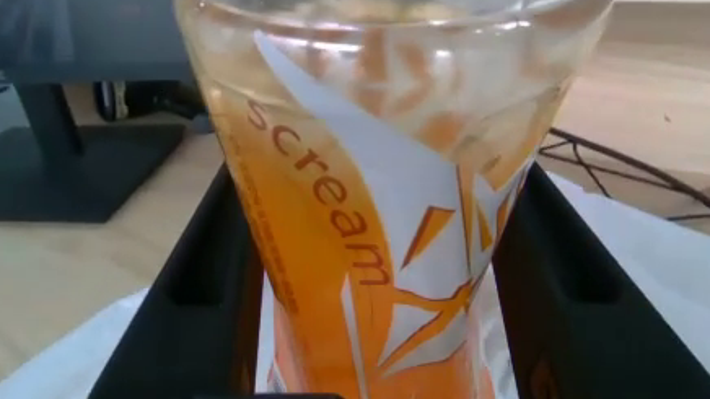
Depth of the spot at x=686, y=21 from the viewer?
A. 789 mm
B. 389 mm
B.

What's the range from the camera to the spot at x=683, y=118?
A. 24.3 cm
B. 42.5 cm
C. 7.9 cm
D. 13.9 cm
B.

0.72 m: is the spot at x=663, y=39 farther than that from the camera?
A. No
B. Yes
A.

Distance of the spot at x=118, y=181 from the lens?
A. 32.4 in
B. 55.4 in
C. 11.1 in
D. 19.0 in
D.

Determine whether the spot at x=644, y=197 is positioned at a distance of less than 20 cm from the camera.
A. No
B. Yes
A.

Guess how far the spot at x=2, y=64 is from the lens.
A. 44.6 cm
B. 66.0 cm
A.

